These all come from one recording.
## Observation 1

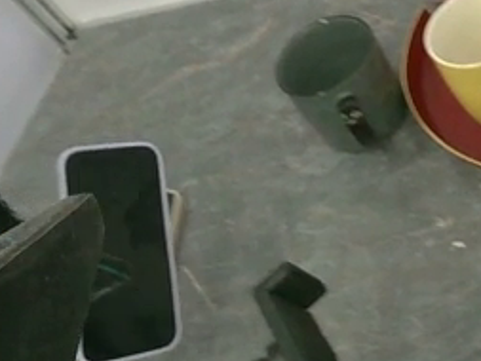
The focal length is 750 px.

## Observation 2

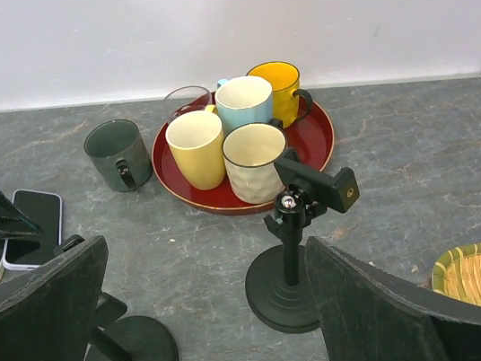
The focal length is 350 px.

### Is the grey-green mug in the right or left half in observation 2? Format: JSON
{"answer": "left"}

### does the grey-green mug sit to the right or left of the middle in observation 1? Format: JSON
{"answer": "right"}

